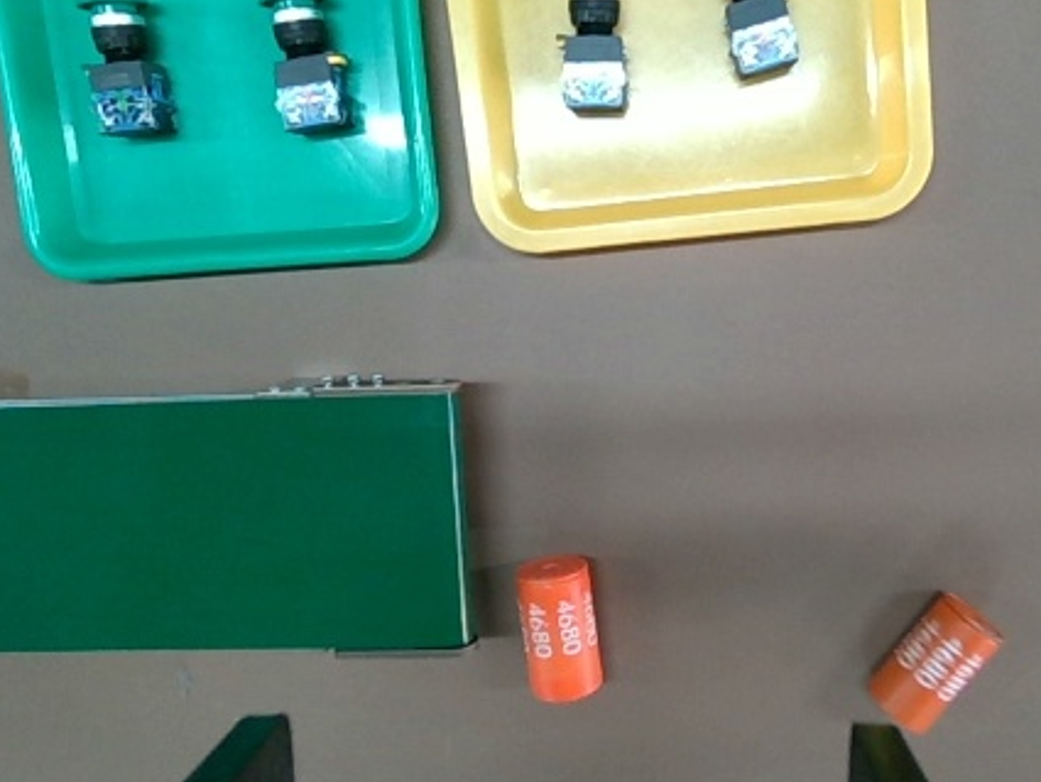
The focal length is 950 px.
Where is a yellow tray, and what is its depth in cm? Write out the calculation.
Location: (711, 153)
Edges: (454, 32), (921, 6)
Span in the image = √((921 − 454)² + (32 − 6)²) = 468 px
Physical span ≈ 26.2 cm
Depth = focal length × physical span ÷ span in the image = 950 × 26.2 ÷ 468 = 53.2 cm
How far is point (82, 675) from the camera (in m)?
0.634
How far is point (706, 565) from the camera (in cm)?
60.8
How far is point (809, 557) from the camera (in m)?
0.604
